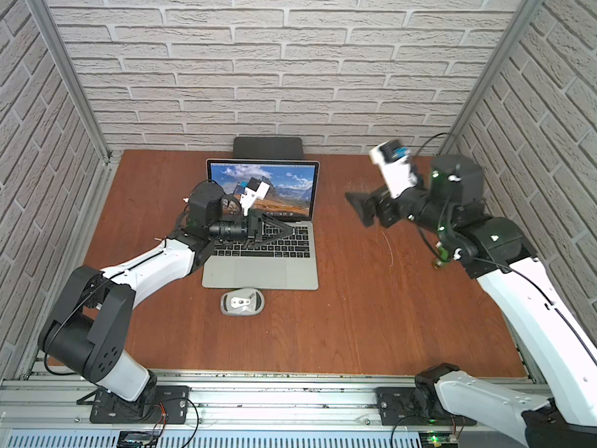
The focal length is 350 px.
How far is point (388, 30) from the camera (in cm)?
93.0
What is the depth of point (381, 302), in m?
0.910
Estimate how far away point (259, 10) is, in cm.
88.8
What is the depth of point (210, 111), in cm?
113.2
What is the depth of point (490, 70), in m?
0.981
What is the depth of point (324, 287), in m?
0.932
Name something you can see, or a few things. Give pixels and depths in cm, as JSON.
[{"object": "grey wireless mouse", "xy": [246, 301], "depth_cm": 86.3}, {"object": "black plastic tool case", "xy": [245, 148], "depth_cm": 118.6}]
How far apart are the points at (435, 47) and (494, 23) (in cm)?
14.2
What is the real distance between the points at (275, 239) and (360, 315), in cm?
33.9
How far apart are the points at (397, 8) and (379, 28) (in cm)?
6.0
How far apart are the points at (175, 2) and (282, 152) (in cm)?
54.4
